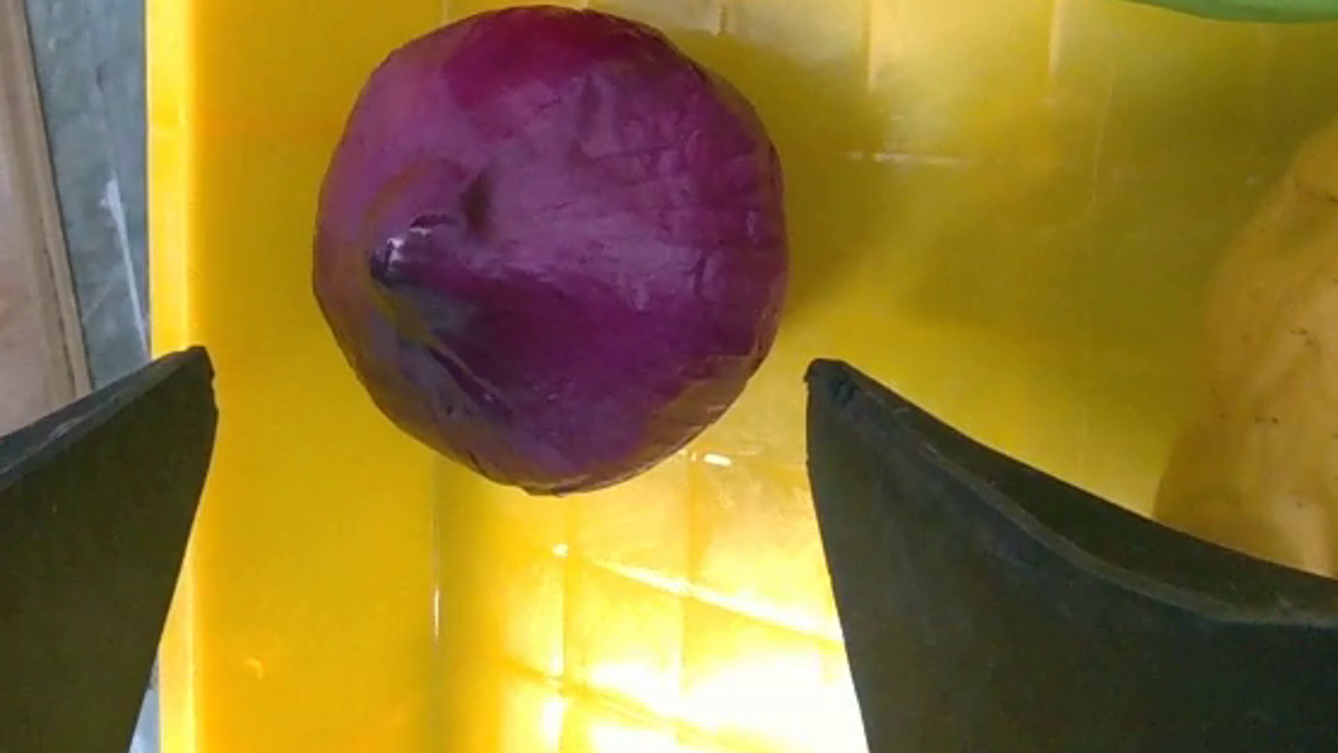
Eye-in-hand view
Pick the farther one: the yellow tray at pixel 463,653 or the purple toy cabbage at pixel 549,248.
The yellow tray is deeper.
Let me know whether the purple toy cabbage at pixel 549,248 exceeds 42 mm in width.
Yes.
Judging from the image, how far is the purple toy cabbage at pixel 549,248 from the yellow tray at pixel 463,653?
That's roughly 12.1 cm.
